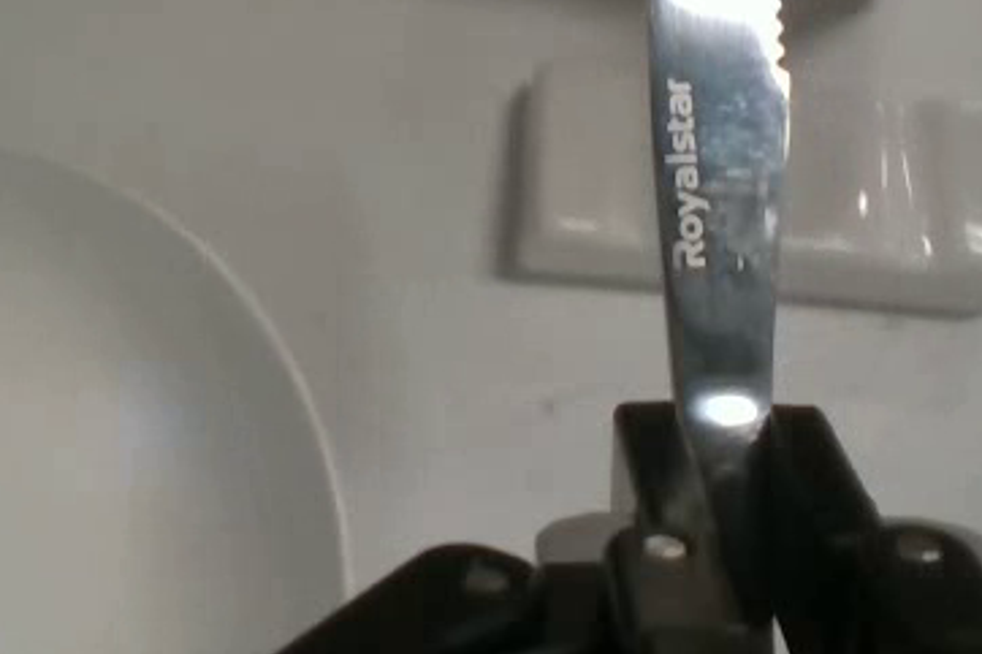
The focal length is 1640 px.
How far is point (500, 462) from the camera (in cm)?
33.6
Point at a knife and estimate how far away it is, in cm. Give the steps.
Location: (722, 88)
Edge pixels: (652, 96), (788, 95)
Size in the image = sqrt((788 - 652)**2 + (96 - 95)**2) = 136 px
Physical size ~ 1.5 cm
Distance = focal length * physical size / size in the image = 1640 * 1.5 / 136 = 18.1 cm
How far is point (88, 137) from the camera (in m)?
0.349
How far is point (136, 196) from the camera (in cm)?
32.3
